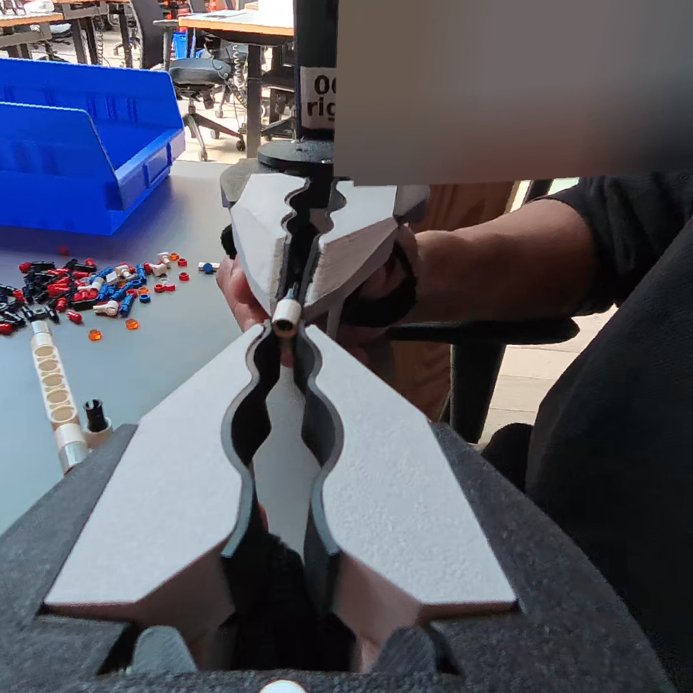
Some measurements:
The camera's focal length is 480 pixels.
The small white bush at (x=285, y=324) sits 13.3 cm from the camera.
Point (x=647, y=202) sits 35.5 cm from the camera.
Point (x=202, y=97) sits 332.3 cm from the camera.
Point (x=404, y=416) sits 10.1 cm from the camera.
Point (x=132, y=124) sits 53.2 cm from the camera.
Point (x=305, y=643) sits 15.9 cm from the camera.
